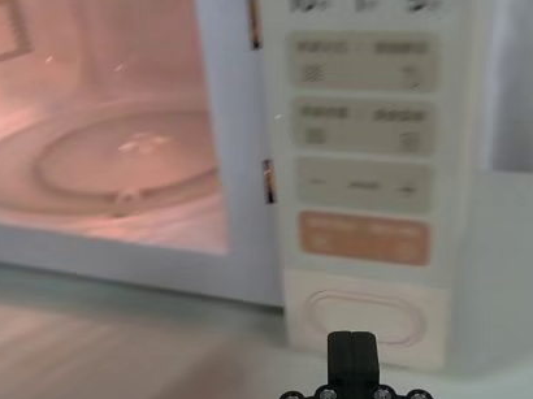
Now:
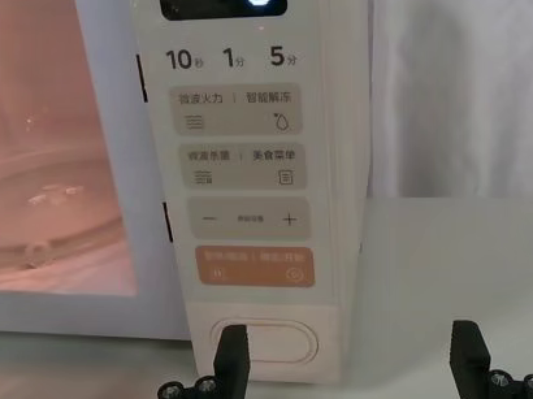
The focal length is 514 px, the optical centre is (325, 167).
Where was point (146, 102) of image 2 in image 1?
[256, 49]
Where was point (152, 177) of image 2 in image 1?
[259, 132]
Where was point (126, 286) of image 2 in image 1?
[216, 244]
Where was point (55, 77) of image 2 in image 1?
[145, 24]
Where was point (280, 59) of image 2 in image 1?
[419, 3]
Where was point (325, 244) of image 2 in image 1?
[445, 221]
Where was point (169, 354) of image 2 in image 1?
[256, 318]
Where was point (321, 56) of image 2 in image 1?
[470, 2]
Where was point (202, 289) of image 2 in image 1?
[301, 257]
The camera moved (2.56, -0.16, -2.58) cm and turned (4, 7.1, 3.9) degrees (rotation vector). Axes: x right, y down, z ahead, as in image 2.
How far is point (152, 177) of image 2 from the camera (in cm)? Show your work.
Same point in image 1: (259, 132)
Lens distortion: small
Corrected for the turn = (259, 132) rotated by (-4, -7.1, -3.9) degrees = (192, 174)
Disparity in x = 192 - 152 = 40 px
Pixels from centre = 192 - 325 = -133 px
Depth = (focal length * move right - pixels from centre * move ahead) / disparity = (514 * 2.56 - (-133) * (-2.58)) / 40 = (1315.84 - 343.14) / 40 = 972.7 / 40 = 24.3 cm
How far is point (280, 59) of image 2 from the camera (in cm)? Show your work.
Same point in image 1: (419, 3)
Lens distortion: small
Corrected for the turn = (419, 3) rotated by (-4, -7.1, -3.9) degrees = (343, 40)
Disparity in x = 343 - 280 = 63 px
Pixels from centre = 343 - 325 = 18 px
Depth = (focal length * move right - pixels from centre * move ahead) / disparity = (514 * 2.56 - 18 * (-2.58)) / 63 = (1315.84 - (-46.44)) / 63 = 1362.28 / 63 = 21.6 cm
